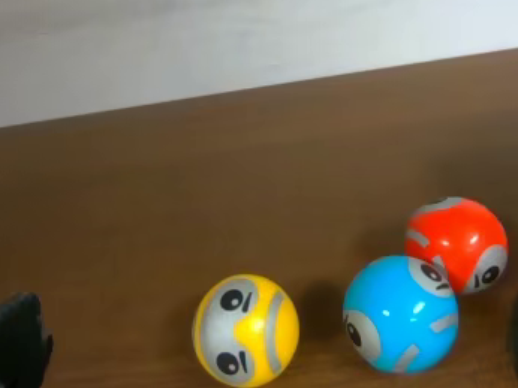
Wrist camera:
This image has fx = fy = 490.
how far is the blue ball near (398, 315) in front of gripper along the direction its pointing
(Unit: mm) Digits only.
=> 102
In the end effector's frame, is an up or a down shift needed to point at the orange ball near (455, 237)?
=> down
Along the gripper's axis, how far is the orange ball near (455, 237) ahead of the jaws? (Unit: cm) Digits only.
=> 15.1
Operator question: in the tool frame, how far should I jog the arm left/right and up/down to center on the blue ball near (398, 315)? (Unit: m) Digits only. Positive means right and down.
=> 0.056, 0.104
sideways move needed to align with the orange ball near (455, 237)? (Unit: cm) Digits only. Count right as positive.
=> 9.7
